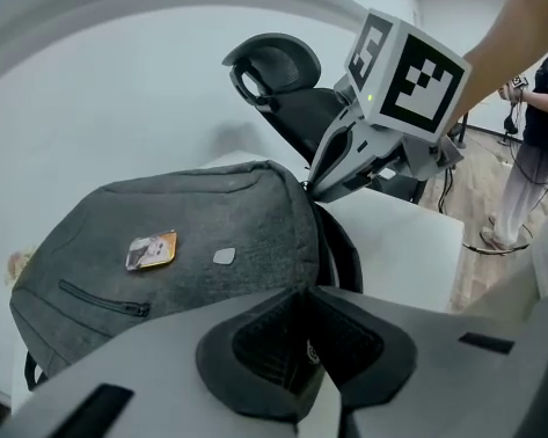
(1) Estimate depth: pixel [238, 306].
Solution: 84 millimetres.
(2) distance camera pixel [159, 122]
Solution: 511 millimetres.
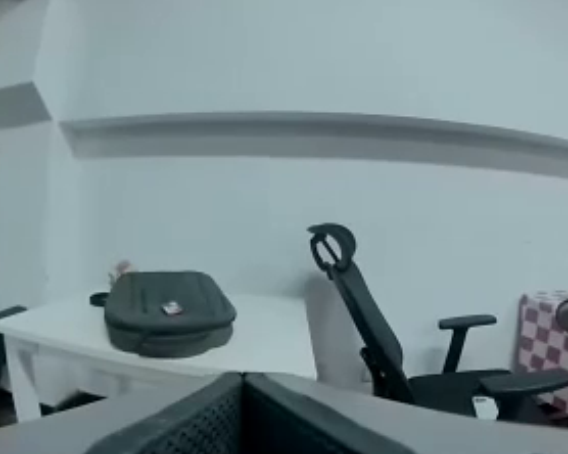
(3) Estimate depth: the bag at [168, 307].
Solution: 766 millimetres.
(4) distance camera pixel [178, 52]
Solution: 1154 millimetres.
